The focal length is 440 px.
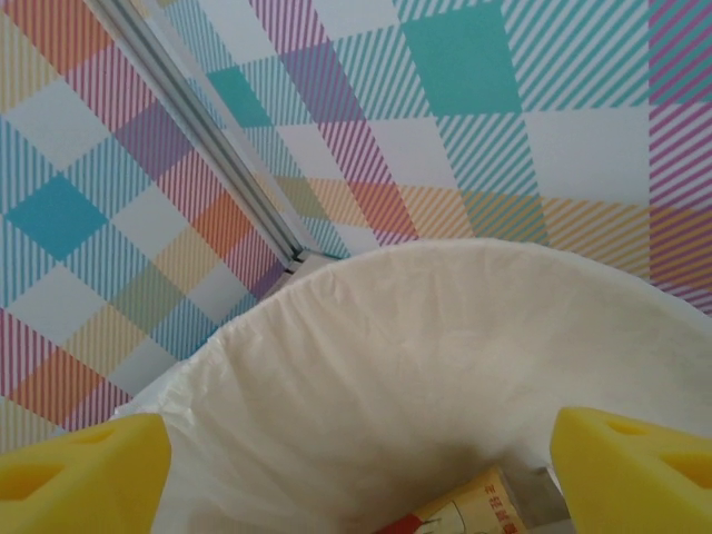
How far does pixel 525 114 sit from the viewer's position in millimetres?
348

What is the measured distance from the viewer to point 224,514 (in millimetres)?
242

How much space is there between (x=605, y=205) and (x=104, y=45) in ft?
2.117

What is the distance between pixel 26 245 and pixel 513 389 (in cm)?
61.9

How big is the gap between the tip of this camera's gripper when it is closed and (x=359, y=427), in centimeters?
23.1

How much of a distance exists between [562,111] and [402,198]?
0.231 m

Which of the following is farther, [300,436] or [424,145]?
[424,145]

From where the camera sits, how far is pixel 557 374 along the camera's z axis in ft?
0.726

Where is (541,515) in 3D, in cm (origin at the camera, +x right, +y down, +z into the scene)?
(12.1, 15.7, 27.6)

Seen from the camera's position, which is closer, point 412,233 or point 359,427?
point 359,427

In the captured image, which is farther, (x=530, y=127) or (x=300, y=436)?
(x=530, y=127)

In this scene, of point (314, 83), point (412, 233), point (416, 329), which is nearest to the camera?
point (416, 329)

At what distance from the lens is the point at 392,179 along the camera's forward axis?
0.520 meters

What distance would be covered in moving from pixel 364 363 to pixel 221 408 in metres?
0.091

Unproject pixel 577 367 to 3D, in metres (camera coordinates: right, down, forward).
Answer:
(0.108, 0.047, 0.206)

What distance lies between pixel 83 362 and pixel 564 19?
28.35 inches

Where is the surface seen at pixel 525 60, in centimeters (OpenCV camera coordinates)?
(12.7, -15.2, 31.6)

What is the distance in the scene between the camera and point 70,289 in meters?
0.618

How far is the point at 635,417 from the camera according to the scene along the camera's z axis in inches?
7.05

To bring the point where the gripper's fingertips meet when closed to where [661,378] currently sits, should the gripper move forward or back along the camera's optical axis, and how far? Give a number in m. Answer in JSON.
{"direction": "forward", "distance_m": 0.065}

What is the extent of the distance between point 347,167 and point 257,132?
6.49 inches

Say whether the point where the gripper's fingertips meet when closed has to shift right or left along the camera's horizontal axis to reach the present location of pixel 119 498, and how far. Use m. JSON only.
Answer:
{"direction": "left", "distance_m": 0.042}

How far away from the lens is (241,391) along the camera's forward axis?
0.806ft

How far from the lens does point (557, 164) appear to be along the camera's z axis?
36.4cm

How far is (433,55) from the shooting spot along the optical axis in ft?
1.184

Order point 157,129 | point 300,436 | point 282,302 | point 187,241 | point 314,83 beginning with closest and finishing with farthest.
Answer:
1. point 282,302
2. point 300,436
3. point 314,83
4. point 157,129
5. point 187,241

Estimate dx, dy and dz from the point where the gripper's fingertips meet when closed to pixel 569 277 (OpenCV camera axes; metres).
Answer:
(0.088, -0.031, 0.085)
